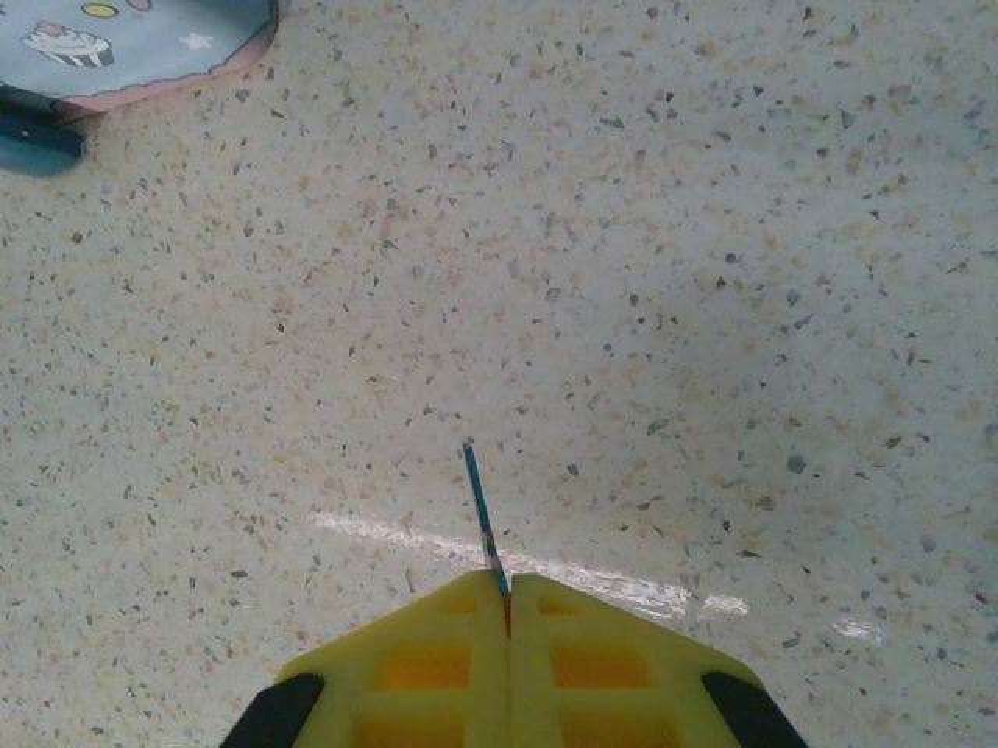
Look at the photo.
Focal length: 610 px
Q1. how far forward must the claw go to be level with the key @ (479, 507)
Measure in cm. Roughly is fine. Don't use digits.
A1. five centimetres

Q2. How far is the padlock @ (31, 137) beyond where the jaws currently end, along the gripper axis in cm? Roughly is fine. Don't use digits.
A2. eleven centimetres

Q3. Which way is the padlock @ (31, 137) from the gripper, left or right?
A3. left

